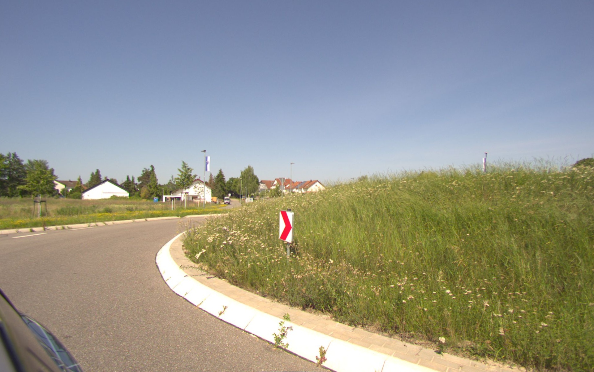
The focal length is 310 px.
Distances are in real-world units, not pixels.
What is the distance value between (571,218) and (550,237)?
384 mm

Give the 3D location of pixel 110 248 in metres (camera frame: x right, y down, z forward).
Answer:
(-5.44, 1.84, 9.26)

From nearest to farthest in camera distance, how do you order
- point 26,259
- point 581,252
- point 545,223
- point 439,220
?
point 581,252 → point 545,223 → point 439,220 → point 26,259

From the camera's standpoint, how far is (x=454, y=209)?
595 centimetres

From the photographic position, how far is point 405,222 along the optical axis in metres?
5.16

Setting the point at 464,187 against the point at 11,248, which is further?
the point at 11,248

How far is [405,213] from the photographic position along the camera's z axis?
5506mm

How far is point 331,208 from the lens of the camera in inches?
261

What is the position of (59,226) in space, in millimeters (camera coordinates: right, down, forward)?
(-11673, 2026, 15444)

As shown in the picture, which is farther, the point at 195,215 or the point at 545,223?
the point at 195,215

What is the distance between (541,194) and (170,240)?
424 inches

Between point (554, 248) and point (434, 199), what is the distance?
8.30 ft

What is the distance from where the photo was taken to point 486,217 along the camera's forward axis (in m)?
4.77

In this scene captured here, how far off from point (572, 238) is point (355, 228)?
2.89 m

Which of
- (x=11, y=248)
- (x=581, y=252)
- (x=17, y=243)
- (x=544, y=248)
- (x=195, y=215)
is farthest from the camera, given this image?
(x=195, y=215)

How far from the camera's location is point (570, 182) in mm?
6885

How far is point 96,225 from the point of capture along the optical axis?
1666 cm

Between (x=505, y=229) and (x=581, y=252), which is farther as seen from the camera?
(x=505, y=229)

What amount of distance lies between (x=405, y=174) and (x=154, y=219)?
17373 millimetres

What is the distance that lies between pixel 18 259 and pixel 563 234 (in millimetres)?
10941

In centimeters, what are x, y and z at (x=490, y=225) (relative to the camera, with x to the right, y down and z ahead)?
(299, 60, 467)

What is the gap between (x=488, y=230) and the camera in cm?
472

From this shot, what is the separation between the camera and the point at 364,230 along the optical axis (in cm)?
509
